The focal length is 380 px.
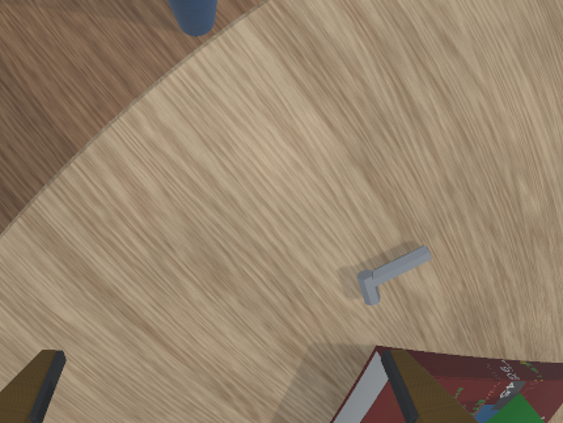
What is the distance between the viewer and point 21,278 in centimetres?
17.4

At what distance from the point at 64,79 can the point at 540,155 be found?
3.172 feet

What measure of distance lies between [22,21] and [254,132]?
95.6cm

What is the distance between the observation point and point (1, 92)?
778 mm

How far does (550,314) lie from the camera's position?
26.3 centimetres

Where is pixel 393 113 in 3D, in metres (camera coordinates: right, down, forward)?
(0.057, -0.049, 0.184)

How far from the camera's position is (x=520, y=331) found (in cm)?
26.0

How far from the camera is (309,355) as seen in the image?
223 mm

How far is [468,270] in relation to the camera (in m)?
0.23

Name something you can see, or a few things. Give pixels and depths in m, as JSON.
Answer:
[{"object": "hex key", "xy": [389, 271], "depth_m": 0.203}]

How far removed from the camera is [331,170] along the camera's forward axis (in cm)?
18.8

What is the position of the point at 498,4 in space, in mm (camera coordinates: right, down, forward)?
(126, -118, 175)

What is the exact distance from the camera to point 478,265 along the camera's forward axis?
22.6cm

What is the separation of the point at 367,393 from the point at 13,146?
1012mm
